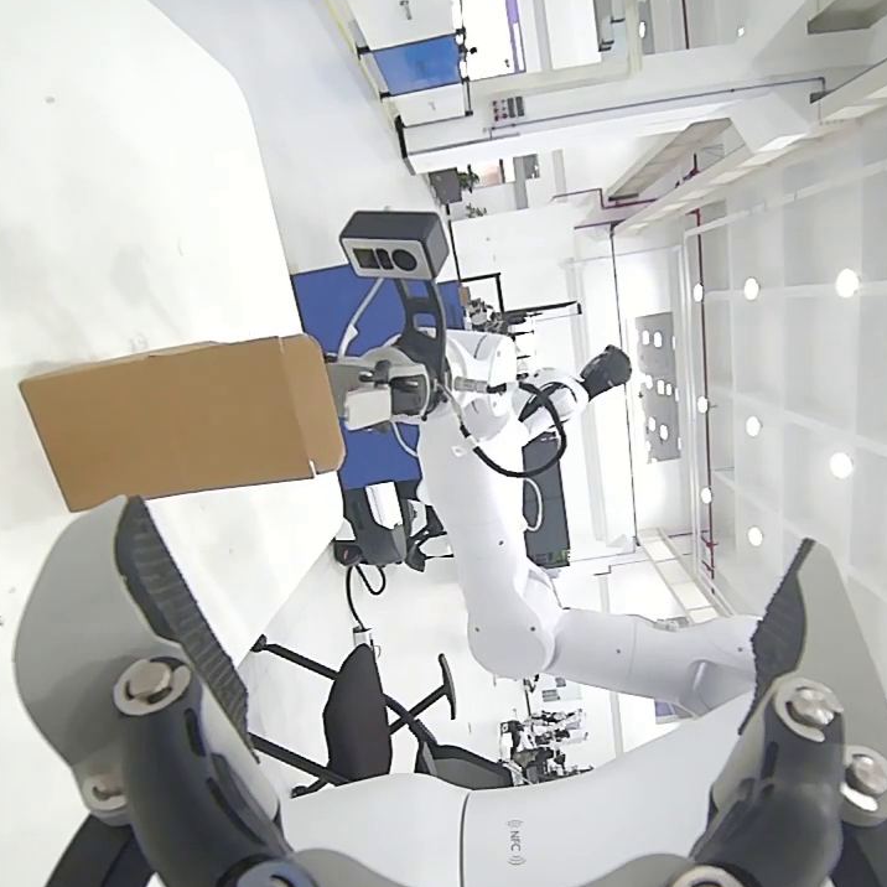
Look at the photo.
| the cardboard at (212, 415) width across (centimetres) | 8.3 |
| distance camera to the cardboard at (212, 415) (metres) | 0.340 |
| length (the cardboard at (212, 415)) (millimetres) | 172 |
